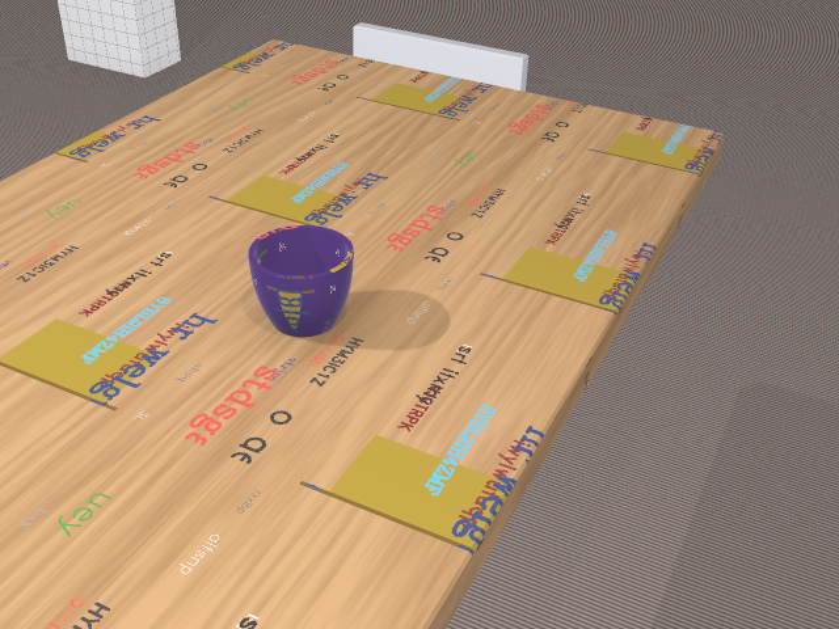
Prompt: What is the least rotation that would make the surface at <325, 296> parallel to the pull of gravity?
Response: 7 deg

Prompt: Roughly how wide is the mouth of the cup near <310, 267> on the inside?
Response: 6.3 cm

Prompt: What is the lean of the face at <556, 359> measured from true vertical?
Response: 90 deg

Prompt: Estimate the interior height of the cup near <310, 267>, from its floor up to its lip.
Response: 4.8 cm

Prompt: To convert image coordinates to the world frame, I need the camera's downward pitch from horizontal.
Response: 35 deg

